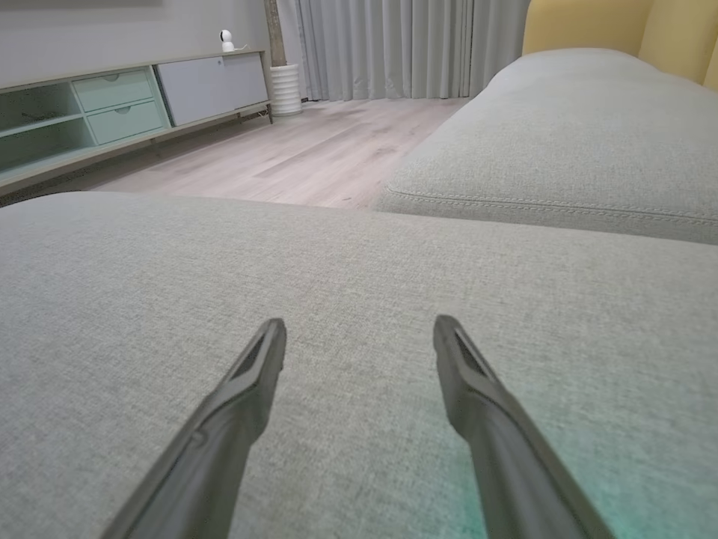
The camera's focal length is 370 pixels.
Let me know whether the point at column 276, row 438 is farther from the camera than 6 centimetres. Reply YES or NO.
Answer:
YES
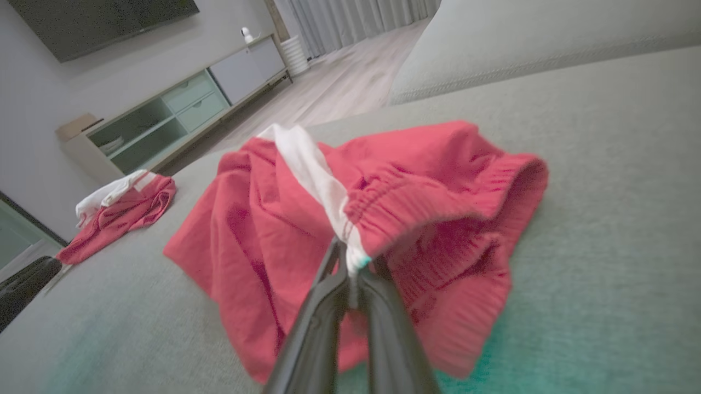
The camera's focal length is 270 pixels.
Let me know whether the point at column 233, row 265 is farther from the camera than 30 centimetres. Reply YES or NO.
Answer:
NO
